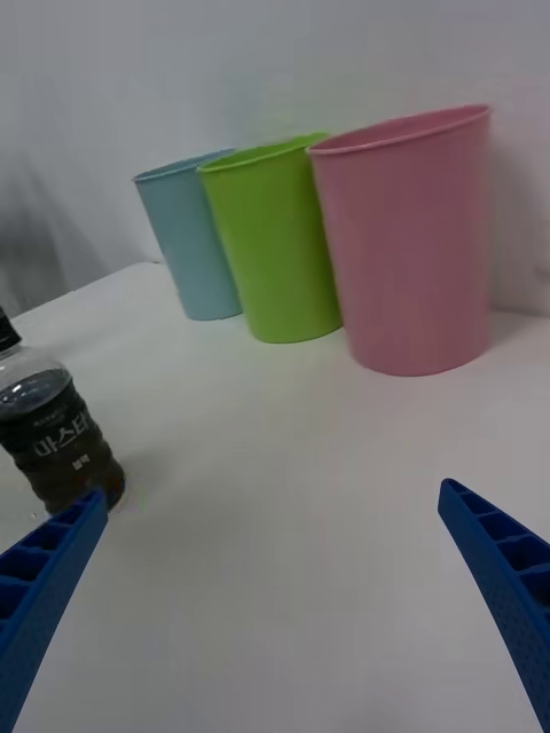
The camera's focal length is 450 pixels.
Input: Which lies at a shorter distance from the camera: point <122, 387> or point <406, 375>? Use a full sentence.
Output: Checking point <122, 387> against point <406, 375>, the one with less depth is point <406, 375>.
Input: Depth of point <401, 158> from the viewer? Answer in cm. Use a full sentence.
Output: Along the camera's viewing axis, point <401, 158> is 35.1 cm out.
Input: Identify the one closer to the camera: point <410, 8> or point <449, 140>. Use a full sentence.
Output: From the camera's viewpoint, the closer of point <410, 8> and point <449, 140> is point <449, 140>.
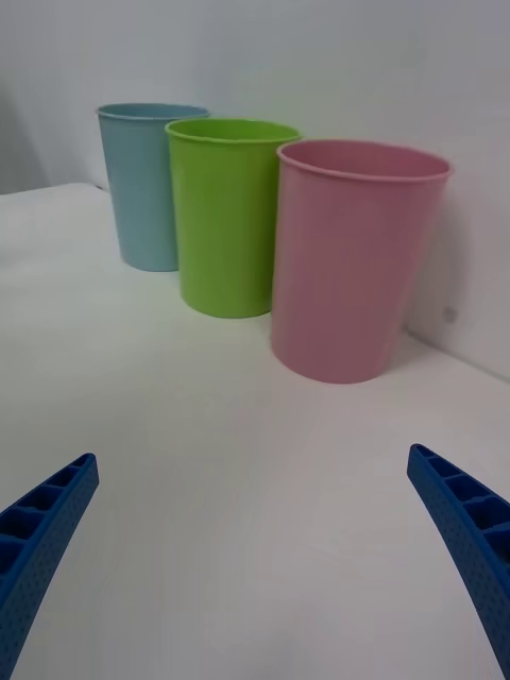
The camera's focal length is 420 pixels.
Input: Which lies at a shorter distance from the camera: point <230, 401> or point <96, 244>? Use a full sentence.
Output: Checking point <230, 401> against point <96, 244>, the one with less depth is point <230, 401>.
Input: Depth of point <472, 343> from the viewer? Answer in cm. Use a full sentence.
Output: Along the camera's viewing axis, point <472, 343> is 49.8 cm out.
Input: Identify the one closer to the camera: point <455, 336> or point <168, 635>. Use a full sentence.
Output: From the camera's viewpoint, the closer of point <455, 336> and point <168, 635> is point <168, 635>.
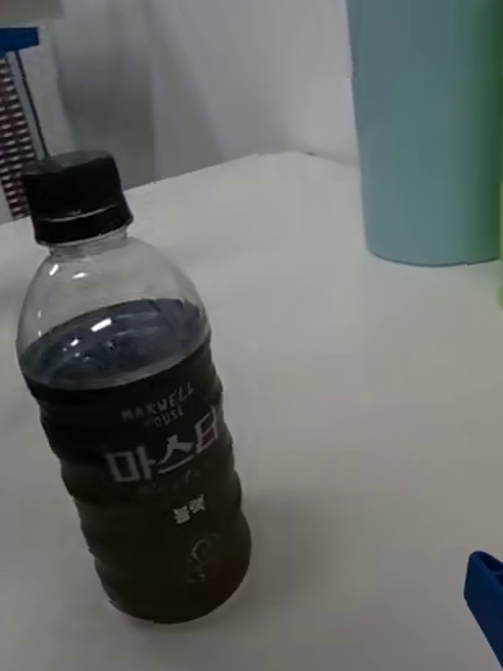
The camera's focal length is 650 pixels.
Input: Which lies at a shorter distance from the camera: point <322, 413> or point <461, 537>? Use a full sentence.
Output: Checking point <322, 413> against point <461, 537>, the one with less depth is point <461, 537>.
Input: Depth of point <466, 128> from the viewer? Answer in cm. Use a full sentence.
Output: Along the camera's viewing axis, point <466, 128> is 49.5 cm out.
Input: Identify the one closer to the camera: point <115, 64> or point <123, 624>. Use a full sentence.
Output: From the camera's viewpoint, the closer of point <115, 64> and point <123, 624> is point <123, 624>.
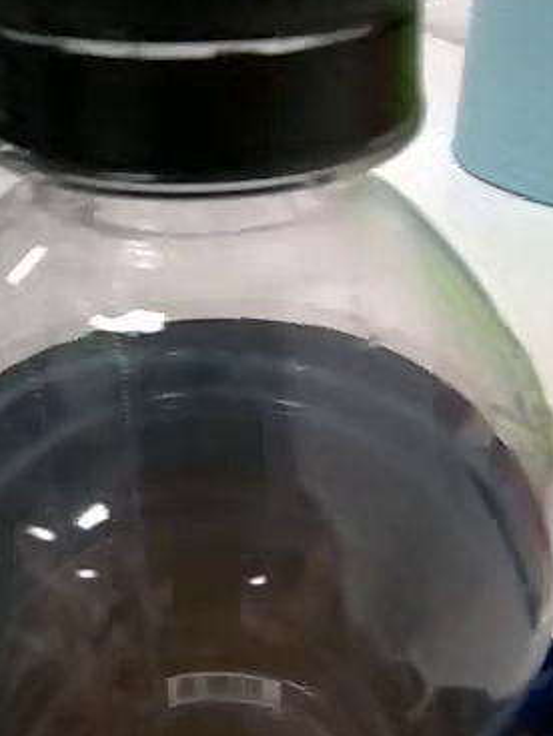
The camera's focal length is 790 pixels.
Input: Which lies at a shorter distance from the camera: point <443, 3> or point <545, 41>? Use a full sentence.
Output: Checking point <443, 3> against point <545, 41>, the one with less depth is point <545, 41>.
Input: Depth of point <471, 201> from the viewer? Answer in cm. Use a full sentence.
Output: Along the camera's viewing axis, point <471, 201> is 42.4 cm out.
